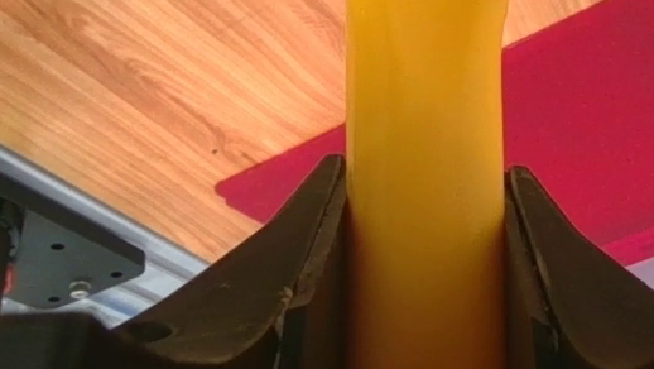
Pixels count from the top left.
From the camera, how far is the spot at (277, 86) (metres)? Depth: 0.341 metres.
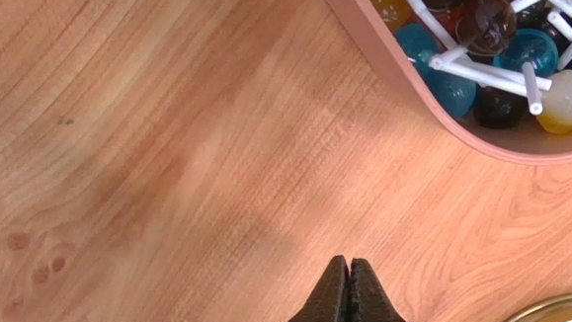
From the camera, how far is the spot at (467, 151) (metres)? Depth: 0.184 metres.
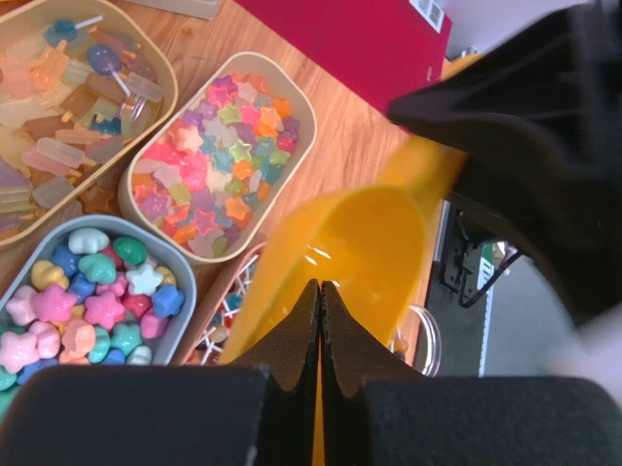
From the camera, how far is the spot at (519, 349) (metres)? Depth: 0.607 metres.
